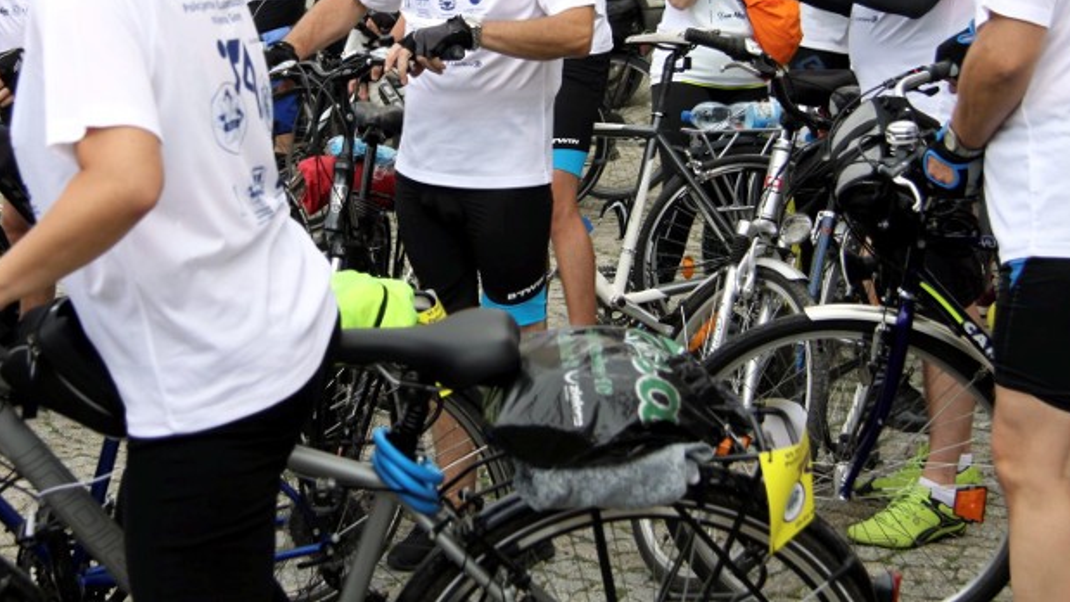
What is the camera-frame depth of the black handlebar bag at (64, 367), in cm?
271.9
